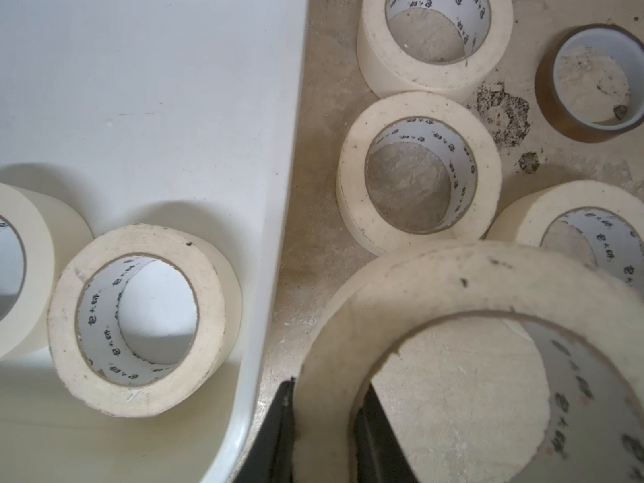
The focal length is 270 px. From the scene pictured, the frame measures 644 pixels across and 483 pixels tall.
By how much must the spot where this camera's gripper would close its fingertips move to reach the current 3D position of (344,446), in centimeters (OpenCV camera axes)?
(0.5, 0.3, -2.0)

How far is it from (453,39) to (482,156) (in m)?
0.121

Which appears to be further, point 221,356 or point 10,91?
point 10,91

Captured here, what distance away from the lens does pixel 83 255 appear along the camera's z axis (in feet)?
0.589

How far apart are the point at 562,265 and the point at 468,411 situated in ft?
0.635

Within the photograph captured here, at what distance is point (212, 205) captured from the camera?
0.221 m

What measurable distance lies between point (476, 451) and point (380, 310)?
0.218 m

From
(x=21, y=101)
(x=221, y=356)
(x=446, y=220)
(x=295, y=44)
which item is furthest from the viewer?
(x=21, y=101)

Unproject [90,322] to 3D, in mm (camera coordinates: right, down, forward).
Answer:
(-158, 51, 185)

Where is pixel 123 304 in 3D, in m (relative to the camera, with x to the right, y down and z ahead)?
(-0.154, 0.046, 0.212)

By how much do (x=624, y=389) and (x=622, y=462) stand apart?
0.025 m

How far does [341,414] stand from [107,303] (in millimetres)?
203

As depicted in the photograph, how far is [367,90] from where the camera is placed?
0.772ft

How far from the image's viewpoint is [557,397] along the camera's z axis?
0.325 feet

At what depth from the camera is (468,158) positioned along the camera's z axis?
7.79 inches

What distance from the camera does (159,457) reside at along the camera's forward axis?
15.6cm

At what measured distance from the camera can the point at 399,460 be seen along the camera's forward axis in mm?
62

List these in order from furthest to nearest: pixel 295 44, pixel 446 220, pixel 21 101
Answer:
1. pixel 21 101
2. pixel 446 220
3. pixel 295 44

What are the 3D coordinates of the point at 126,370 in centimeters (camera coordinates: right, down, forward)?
(-13.5, 8.3, 18.8)

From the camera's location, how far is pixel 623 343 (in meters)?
0.067

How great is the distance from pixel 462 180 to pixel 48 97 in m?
0.347

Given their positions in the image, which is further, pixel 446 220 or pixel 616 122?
pixel 616 122

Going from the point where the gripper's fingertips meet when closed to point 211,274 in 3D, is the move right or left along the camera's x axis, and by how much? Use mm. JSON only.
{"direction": "left", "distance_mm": 74}

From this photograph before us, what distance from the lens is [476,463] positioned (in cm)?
21.0

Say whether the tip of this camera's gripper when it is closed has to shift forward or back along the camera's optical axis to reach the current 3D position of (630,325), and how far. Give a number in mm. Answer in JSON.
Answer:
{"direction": "back", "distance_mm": 28}

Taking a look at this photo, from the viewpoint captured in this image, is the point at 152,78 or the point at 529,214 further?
the point at 152,78

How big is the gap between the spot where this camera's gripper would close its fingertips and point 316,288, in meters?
0.125
